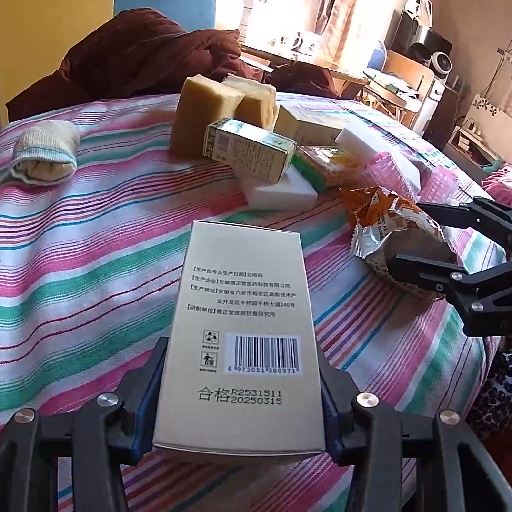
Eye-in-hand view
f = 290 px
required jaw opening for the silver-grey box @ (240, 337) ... 4.8 cm
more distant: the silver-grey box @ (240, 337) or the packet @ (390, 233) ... the packet
